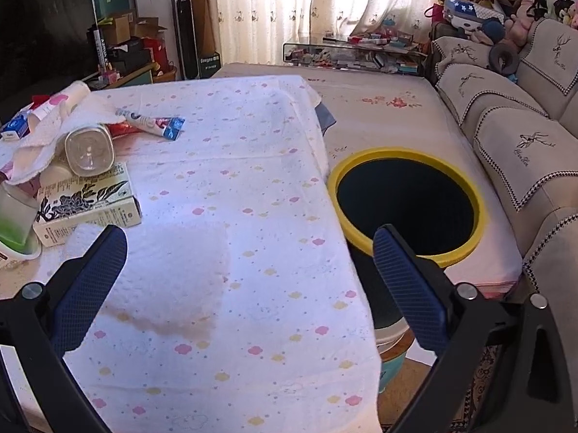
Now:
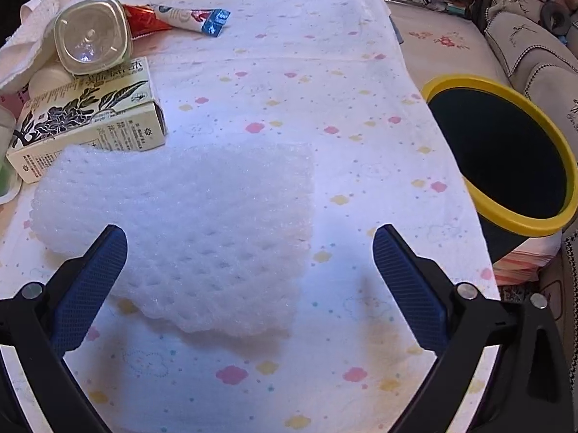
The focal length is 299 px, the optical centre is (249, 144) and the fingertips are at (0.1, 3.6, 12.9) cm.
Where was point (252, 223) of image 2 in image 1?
[193, 266]
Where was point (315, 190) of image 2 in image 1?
[233, 249]
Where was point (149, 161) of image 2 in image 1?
[132, 234]
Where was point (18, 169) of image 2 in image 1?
[40, 237]
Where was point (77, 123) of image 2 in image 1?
[84, 209]
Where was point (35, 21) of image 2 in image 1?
[44, 130]
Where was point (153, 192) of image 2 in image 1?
[135, 252]
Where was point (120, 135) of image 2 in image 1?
[112, 217]
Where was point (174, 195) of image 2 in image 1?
[148, 253]
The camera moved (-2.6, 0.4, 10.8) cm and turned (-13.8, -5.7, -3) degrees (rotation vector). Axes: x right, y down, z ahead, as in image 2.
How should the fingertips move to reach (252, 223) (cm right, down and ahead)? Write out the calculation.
In image 1: (193, 266)
Lens distortion: too large to triangulate
Estimated depth ~ 14.0 cm
Right of the camera = (x - centre x) * depth / focal length = (252 - 249) * 14.0 / 299 = 0.1 cm
Down from the camera = (y - centre y) * depth / focal length = (223 - 144) * 14.0 / 299 = 3.7 cm
Offset = (right, down, depth) - fingertips = (0.1, 3.7, 14.0) - (0.1, 3.6, 12.9) = (0.0, 0.1, 1.1) cm
If I closed now, would that point be between the fingertips? maybe
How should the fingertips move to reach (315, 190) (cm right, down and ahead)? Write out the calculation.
In image 1: (233, 249)
Lens distortion: small
Corrected for the turn = (233, 249) rotated by (13.8, 5.7, 3) degrees = (260, 173)
Shift in x = 260 - 315 = -55 px
Pixels from centre = 260 - 249 = 11 px
Depth = (focal length * move right - pixels from centre * move ahead) / shift = (299 * (-2.6) - 11 * 10.8) / (-55) = (-777.4 - 118.8) / (-55) = -896.2 / (-55) = 16.3 cm
Right of the camera = (x - centre x) * depth / focal length = (315 - 249) * 16.3 / 299 = 3.6 cm
Down from the camera = (y - centre y) * depth / focal length = (190 - 144) * 16.3 / 299 = 2.5 cm
Offset = (right, down, depth) - fingertips = (3.6, 2.5, 16.3) - (0.1, 3.6, 12.9) = (3.5, -1.1, 3.4) cm
If I closed now, would that point be between the fingertips? no
